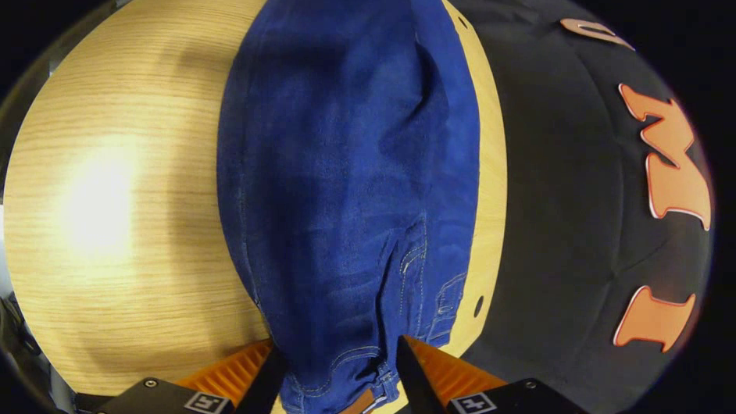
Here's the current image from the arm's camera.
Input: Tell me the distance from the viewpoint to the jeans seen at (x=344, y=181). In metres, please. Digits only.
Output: 0.137
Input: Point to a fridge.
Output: Can't see any fridge.
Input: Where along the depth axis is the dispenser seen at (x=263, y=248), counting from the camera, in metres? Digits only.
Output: No dispenser in view.
